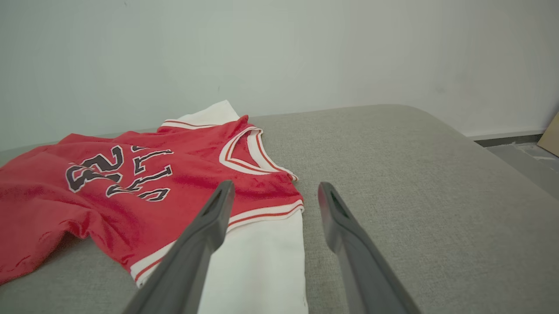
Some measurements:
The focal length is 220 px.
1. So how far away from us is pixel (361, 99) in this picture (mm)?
717 mm
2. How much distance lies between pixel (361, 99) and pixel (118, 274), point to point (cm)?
74.2 cm
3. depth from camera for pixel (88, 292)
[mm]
173 mm
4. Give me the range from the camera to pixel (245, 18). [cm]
55.9 cm
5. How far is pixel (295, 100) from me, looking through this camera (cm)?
70.3 cm
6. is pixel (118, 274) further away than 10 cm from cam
yes
